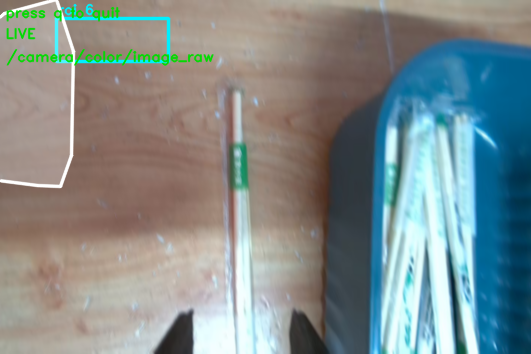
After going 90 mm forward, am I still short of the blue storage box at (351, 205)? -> No.
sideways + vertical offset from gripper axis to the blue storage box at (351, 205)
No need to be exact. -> Right: 61 mm; up: 17 mm.
